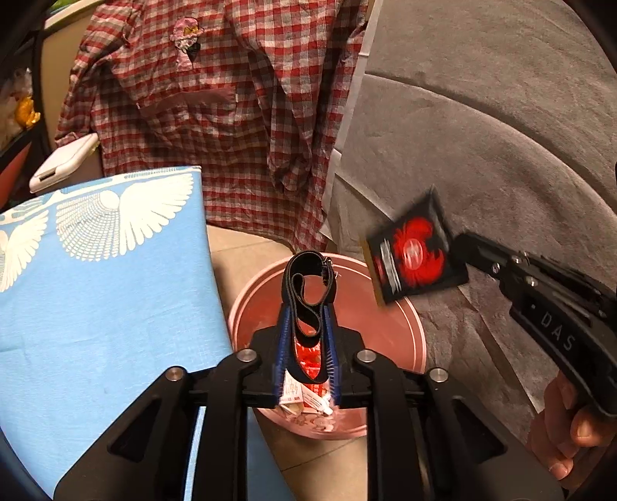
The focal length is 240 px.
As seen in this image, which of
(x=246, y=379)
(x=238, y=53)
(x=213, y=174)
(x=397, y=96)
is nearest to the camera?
(x=246, y=379)

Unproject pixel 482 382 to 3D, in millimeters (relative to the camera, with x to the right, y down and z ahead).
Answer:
(214, 161, 199)

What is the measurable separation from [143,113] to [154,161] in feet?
0.550

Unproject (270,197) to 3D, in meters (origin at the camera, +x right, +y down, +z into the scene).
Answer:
(-0.104, -0.145, 0.627)

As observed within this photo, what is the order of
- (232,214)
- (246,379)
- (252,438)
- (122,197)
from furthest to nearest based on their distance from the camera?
(232,214) → (122,197) → (252,438) → (246,379)

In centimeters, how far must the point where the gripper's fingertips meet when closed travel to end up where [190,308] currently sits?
13.3

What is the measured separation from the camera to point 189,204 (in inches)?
11.88

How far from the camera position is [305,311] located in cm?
12.0

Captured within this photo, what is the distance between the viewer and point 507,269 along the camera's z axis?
92 millimetres

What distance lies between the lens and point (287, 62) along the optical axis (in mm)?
311

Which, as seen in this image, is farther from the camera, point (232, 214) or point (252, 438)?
point (232, 214)

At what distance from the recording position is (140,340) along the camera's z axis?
0.548 feet

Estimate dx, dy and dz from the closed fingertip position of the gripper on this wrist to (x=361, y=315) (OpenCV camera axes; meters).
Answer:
(0.089, 0.074, 0.254)

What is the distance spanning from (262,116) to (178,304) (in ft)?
1.414

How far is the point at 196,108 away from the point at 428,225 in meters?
0.571

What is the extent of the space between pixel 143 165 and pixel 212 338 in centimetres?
68.4

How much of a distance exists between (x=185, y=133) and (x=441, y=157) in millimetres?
596

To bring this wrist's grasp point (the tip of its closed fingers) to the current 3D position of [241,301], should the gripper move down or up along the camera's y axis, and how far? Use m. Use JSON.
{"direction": "down", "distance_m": 0.025}

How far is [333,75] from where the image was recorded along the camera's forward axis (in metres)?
0.357

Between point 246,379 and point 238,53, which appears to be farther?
point 238,53

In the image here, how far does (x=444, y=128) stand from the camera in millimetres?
212

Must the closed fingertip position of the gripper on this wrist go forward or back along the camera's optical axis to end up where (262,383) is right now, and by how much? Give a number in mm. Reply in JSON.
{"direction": "back", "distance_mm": 62}

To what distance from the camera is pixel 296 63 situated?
30.8cm

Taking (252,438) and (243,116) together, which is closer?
(252,438)

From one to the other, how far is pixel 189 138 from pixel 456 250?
643 millimetres

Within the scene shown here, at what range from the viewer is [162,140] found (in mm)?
539

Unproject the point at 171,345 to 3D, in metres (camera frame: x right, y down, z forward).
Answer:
(-0.121, 0.083, 0.172)
